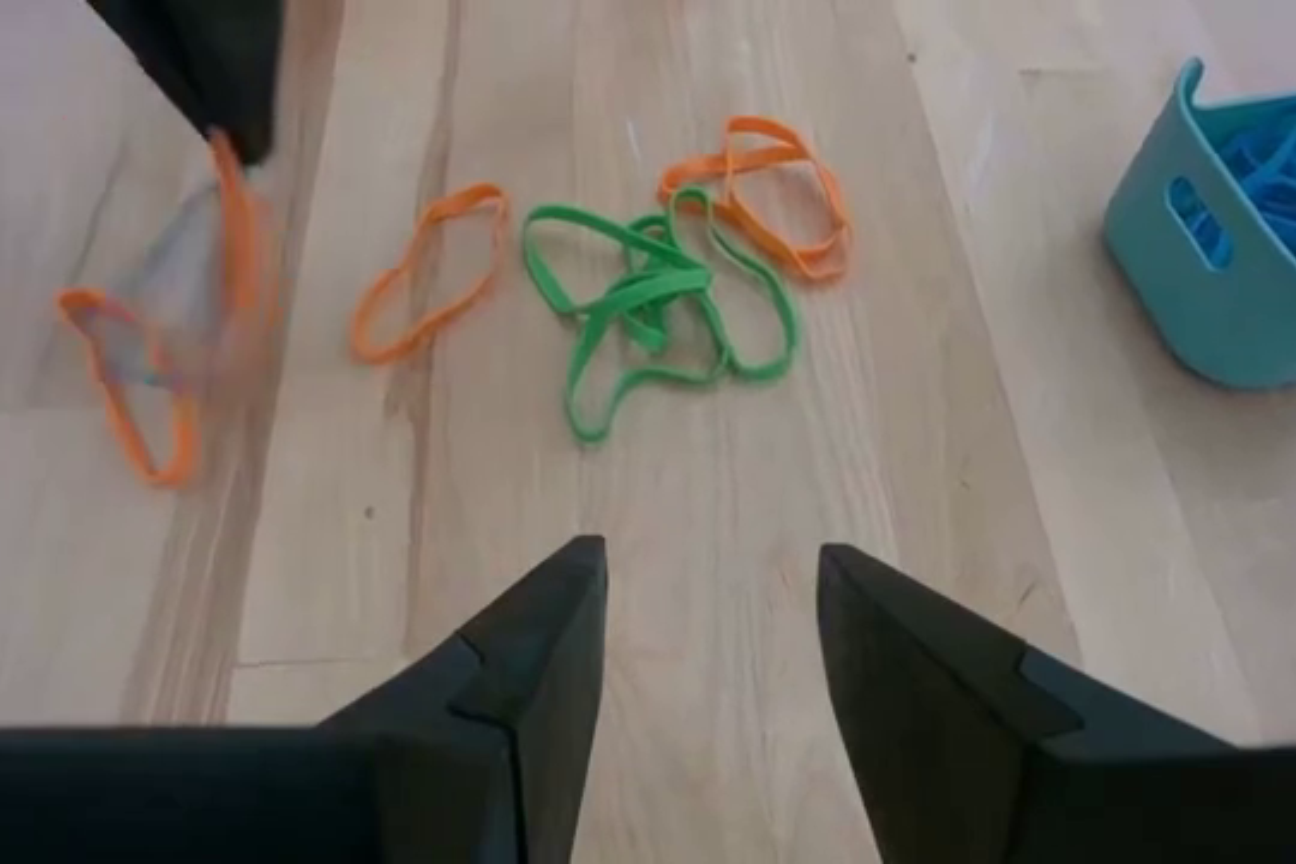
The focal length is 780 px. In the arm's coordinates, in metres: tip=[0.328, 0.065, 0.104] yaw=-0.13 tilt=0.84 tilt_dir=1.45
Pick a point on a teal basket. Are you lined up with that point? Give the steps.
Teal basket: at (1258, 325)
Going straight down, the gripper lands at: (685, 697)
Gap right in the picture ≈ 0.169 m
Gap up in the picture ≈ 0.101 m
Picture right, in the arm's axes = (cos(yaw), sin(yaw)) = (cos(-0.13), sin(-0.13)) = (0.992, -0.130)
Picture up, in the arm's axes = (-sin(yaw), cos(yaw)) = (0.130, 0.992)
Move = gap right · picture right + gap up · picture up = 0.169 · (0.992, -0.130) + 0.101 · (0.130, 0.992) = (0.181, 0.078) m
Goal = tip + move = (0.328, 0.065) + (0.181, 0.078) = (0.509, 0.143) m
Length of the move = √(0.181² + 0.078²) = 0.197 m
Lined up (within 0.02 m)? 0.197 ≥ 0.02, so no
